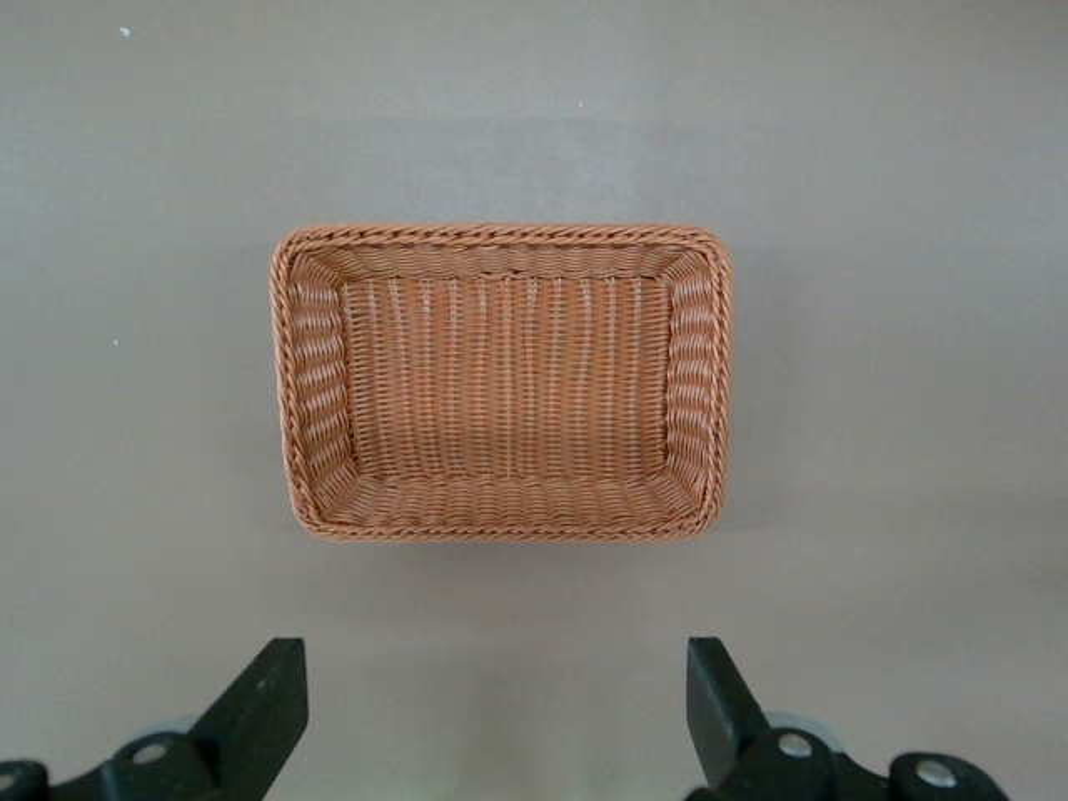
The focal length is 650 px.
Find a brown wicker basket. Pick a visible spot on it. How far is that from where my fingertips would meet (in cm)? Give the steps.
Where the fingertips would meet: at (498, 652), depth ~ 16.4 cm
Brown wicker basket: at (501, 236), depth ~ 46.9 cm
Forward = object depth - fingertip depth = 46.9 - 16.4 = 30.5 cm
Right of the fingertips ~ -1.7 cm
Down from the fingertips ~ -18.7 cm
Total distance = sqrt(forward**2 + right**2 + down**2) = sqrt(30.5**2 + (-1.7)**2 + (-18.7)**2) = 35.8 cm
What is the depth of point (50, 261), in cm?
52.6
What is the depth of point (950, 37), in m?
0.51
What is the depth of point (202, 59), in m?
0.50
